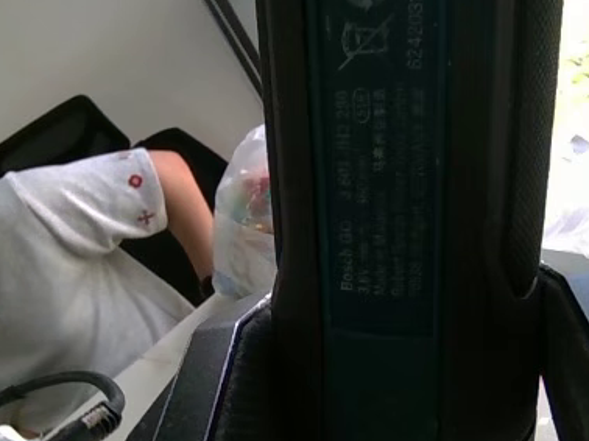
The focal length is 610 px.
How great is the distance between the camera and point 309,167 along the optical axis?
6.7 centimetres

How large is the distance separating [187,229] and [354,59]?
82.4 centimetres

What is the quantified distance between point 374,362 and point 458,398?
11 mm

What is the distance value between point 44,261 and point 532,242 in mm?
902

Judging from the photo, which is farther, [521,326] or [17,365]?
[17,365]

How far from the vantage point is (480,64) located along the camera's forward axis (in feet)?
0.197

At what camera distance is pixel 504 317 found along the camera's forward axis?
0.069 meters

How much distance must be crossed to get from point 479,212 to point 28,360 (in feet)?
3.065

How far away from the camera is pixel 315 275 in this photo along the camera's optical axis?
0.071 meters

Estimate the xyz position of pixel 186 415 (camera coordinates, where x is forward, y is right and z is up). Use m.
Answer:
(0.066, -0.012, -0.021)

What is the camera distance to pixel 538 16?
6.1 centimetres

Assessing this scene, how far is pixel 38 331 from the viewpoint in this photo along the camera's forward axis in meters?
0.885

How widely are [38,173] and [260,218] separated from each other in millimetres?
537

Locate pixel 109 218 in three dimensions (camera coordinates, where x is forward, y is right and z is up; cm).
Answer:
(89.5, -25.9, 0.0)

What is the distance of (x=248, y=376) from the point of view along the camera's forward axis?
72 millimetres

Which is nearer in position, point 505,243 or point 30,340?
point 505,243

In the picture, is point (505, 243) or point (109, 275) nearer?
point (505, 243)

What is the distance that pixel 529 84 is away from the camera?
0.204 ft

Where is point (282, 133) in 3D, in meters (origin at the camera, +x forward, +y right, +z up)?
(0.069, -0.001, 0.010)

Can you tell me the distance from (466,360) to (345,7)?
1.63 inches

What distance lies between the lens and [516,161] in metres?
0.064
